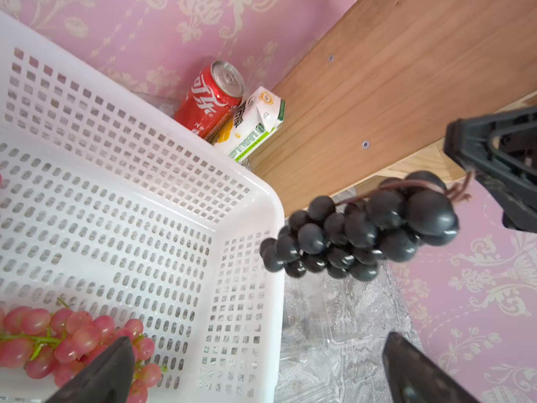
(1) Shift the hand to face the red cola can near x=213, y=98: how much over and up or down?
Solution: 6.1 centimetres to the left; 4.9 centimetres up
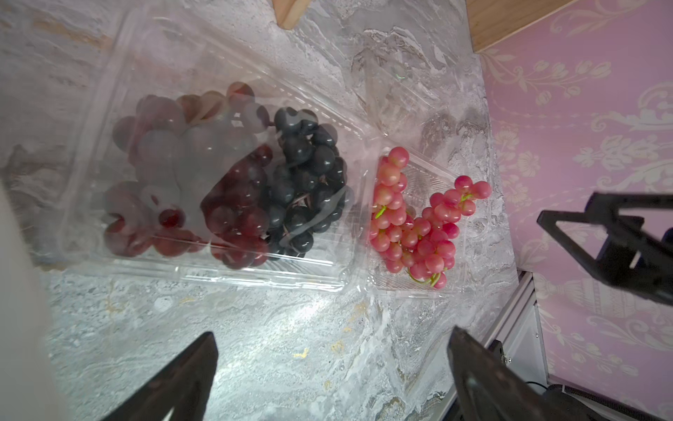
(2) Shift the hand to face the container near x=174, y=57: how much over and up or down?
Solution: 11.8 centimetres to the left; 10.1 centimetres up
